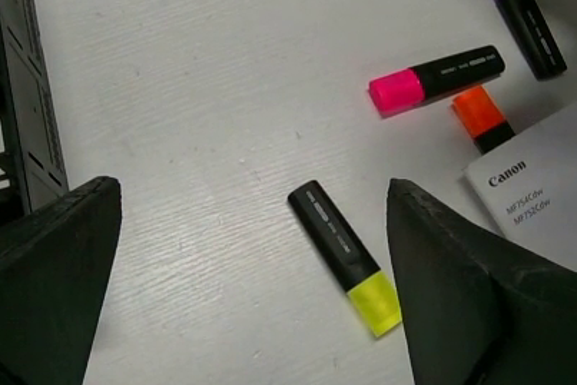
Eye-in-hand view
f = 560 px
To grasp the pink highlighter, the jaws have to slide right.
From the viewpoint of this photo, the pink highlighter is sixteen inches away.
